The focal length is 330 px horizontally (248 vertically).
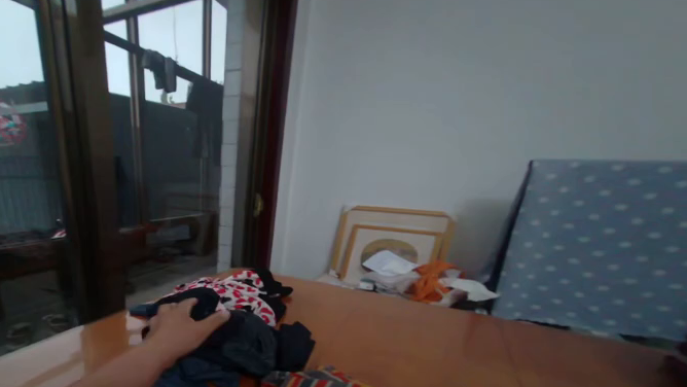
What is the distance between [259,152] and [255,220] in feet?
1.322

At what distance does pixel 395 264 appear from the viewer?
159.3cm

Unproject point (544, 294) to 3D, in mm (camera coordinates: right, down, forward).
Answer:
(702, 495, 1350)

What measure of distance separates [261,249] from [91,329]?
1040 millimetres

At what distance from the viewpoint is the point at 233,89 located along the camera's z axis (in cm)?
155.1

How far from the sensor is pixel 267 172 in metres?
1.510

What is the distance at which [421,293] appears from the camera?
1.340 meters

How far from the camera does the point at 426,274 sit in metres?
1.434

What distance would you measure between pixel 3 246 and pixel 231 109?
1.186 m

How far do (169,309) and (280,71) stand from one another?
4.625ft

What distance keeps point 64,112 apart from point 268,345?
804mm

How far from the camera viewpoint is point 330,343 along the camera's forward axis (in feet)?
1.869

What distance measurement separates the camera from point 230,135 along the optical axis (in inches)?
61.36

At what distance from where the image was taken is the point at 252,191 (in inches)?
59.00

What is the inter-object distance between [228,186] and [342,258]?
75.3 centimetres

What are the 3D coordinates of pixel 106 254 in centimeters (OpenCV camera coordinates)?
(-59.8, 19.1, 70.5)

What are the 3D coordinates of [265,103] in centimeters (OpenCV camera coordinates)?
(-33.2, -49.4, 147.4)

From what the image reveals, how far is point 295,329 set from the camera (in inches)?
23.29
